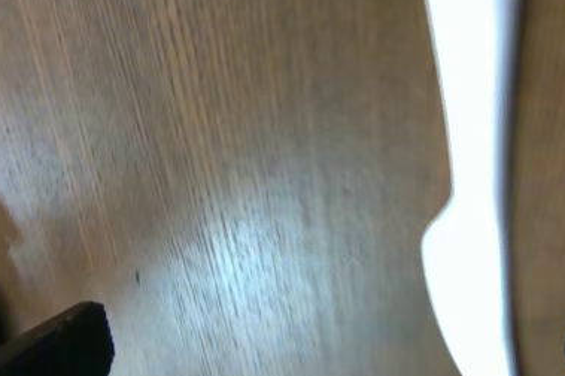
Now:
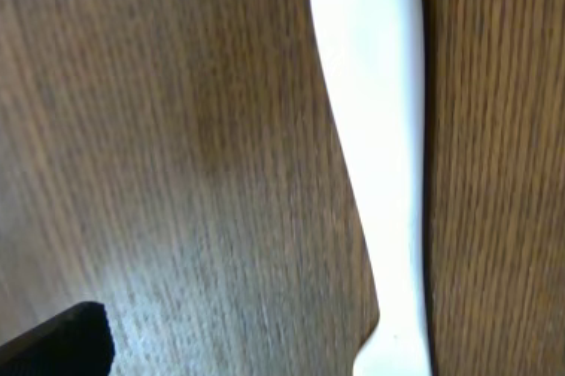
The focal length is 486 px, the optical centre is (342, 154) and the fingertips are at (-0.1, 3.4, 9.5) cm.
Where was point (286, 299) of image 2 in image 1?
[368, 165]
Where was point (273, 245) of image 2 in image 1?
[359, 109]
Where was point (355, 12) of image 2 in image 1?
out of view
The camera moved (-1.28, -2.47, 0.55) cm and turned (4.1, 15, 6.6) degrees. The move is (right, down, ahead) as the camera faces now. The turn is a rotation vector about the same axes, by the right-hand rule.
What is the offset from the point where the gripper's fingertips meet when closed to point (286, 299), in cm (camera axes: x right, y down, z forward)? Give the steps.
In image 1: (368, 165)
Lens distortion: small
With the camera's turn undone = (368, 165) rotated by (-4.1, -15, -6.6) degrees = (243, 205)
Disparity in y = 205 - 299 = -94 px
Pixels from centre = 205 - 154 = 51 px
Depth = (focal length * move down - pixels from centre * move ahead) / disparity = (486 * (-2.47) - 51 * 0.55) / (-94) = (-1200.42 - 28.05) / (-94) = -1228.47 / (-94) = 13.1 cm
Right of the camera = (x - centre x) * depth / focal length = (286 - 342) * 13.1 / 486 = -1.5 cm
Down from the camera = (y - centre y) * depth / focal length = (299 - 154) * 13.1 / 486 = 3.9 cm
Offset = (right, down, depth) - fingertips = (-1.5, 3.9, 13.1) - (-0.1, 3.4, 9.5) = (-1.4, 0.5, 3.6) cm
Between the fingers? no
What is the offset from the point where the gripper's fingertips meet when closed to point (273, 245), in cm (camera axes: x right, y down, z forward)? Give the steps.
In image 1: (359, 109)
Lens distortion: small
With the camera's turn undone = (359, 109) rotated by (-4.1, -15, -6.6) degrees = (227, 149)
Disparity in y = 149 - 245 = -96 px
Pixels from centre = 149 - 154 = -5 px
Depth = (focal length * move down - pixels from centre * move ahead) / disparity = (486 * (-2.47) - (-5) * 0.55) / (-96) = (-1200.42 - (-2.75)) / (-96) = -1197.67 / (-96) = 12.5 cm
Right of the camera = (x - centre x) * depth / focal length = (273 - 342) * 12.5 / 486 = -1.8 cm
Down from the camera = (y - centre y) * depth / focal length = (245 - 154) * 12.5 / 486 = 2.3 cm
Offset = (right, down, depth) - fingertips = (-1.8, 2.3, 12.5) - (-0.1, 3.4, 9.5) = (-1.7, -1.1, 3.0) cm
Between the fingers? no
